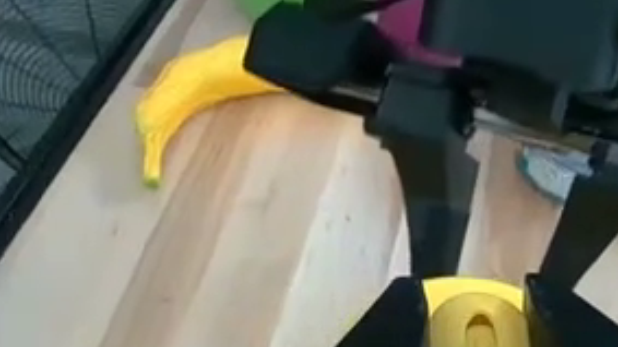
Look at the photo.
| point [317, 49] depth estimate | 22.8 centimeters |
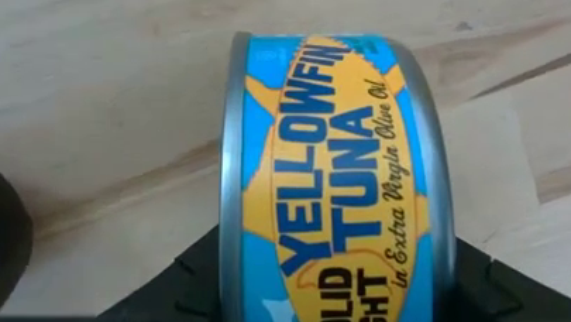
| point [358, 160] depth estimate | 6.7 centimeters |
